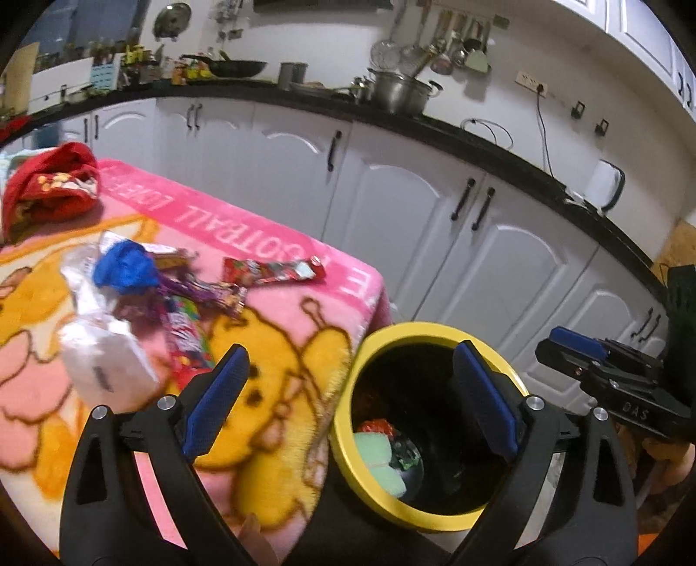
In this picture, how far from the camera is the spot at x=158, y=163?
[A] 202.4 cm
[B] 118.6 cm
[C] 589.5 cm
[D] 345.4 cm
[B]
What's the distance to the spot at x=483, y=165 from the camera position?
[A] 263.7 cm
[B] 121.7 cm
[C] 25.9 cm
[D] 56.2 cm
[D]
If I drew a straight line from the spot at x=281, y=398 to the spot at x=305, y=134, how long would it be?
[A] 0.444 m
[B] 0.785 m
[B]
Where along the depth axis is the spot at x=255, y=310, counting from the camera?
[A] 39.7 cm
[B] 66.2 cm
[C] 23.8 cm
[C]
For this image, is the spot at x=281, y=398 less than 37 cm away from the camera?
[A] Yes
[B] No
[A]
